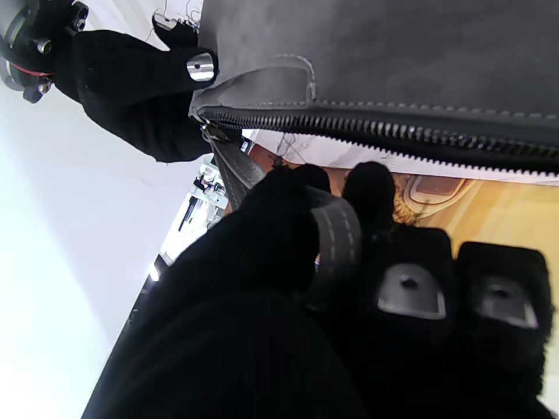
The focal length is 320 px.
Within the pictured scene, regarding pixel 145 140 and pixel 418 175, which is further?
pixel 418 175

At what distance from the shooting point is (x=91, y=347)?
1.37 meters

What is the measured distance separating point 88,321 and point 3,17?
1381 millimetres

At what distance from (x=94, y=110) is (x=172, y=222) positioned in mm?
1302

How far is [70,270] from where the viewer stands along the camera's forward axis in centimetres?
121.2

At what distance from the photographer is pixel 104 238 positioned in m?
1.28

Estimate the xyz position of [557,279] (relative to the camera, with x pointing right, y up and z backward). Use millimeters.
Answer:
(353, -88, -367)

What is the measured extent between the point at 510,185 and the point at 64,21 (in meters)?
0.58

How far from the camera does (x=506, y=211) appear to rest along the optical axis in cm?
46.1

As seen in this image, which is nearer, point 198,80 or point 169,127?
point 198,80

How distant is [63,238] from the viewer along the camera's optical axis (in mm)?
1161

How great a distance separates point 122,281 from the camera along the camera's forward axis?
1383 millimetres

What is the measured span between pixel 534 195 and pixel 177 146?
0.50 m

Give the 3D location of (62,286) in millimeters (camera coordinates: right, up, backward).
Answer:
(-770, -276, -1207)

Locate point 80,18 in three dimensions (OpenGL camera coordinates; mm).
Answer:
(-142, 137, -242)

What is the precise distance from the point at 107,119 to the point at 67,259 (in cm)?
119.0

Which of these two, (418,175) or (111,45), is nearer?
(111,45)

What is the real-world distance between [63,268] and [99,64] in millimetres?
1220

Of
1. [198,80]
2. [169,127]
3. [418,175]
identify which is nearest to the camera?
[198,80]

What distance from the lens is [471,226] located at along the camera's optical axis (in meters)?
0.49

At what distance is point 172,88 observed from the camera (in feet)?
0.64

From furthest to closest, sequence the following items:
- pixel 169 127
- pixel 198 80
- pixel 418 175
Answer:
pixel 418 175 > pixel 169 127 > pixel 198 80

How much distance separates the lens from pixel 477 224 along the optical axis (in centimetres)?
48.6
